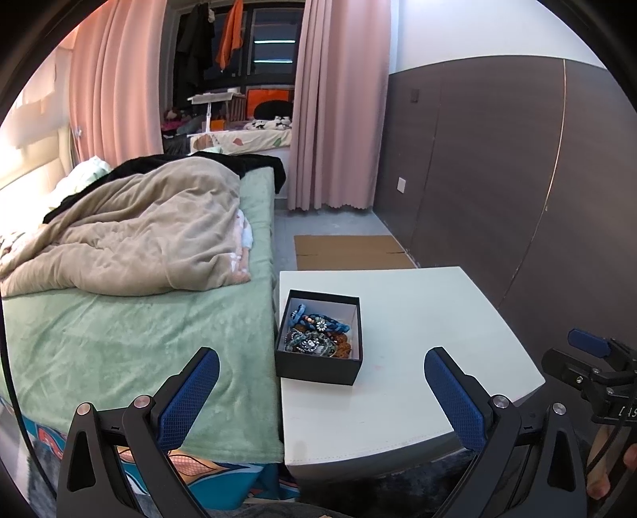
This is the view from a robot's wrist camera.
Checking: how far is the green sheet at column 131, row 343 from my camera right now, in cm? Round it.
30 cm.
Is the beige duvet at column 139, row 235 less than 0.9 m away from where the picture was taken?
Yep.
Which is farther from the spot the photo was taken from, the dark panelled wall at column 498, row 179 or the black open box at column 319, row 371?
The dark panelled wall.
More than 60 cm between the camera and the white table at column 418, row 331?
Nope.
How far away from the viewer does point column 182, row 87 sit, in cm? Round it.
138 cm.
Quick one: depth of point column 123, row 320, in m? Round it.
0.34 m.
